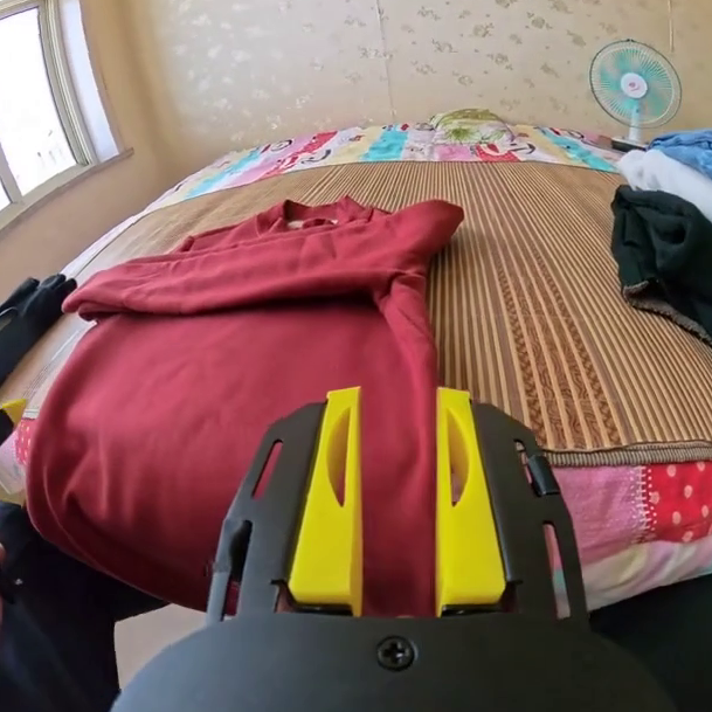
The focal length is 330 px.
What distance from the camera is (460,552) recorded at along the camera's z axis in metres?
0.059

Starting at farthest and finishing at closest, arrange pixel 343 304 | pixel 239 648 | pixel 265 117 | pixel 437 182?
pixel 265 117
pixel 437 182
pixel 343 304
pixel 239 648

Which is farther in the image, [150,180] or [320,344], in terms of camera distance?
[150,180]

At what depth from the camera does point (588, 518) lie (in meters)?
0.149

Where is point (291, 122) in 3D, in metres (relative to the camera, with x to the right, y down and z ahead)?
(-0.346, -1.169, 1.434)

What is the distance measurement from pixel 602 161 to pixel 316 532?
4.028 ft

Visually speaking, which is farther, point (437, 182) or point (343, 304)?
point (437, 182)

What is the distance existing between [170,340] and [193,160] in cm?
186.4

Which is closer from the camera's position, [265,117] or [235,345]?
[235,345]

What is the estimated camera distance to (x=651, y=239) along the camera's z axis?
0.307 meters

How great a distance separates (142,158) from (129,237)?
1.132 m

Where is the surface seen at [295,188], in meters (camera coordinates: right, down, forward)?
(-0.151, -0.400, 0.742)

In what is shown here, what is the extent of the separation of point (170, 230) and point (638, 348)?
0.938 metres

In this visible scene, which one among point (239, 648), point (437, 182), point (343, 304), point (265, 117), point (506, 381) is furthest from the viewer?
point (265, 117)

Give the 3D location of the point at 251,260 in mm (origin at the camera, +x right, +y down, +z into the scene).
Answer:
(-125, -115, 382)

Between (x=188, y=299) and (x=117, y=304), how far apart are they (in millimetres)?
134

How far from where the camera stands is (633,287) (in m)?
0.257

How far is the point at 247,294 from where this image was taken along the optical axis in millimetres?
331

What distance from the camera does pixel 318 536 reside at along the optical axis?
6.6 cm

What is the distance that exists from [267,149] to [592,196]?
140.6cm

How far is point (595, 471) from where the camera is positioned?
0.161 meters

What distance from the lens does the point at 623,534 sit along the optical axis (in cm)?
13.9

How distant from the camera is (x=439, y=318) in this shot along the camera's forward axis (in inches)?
11.69
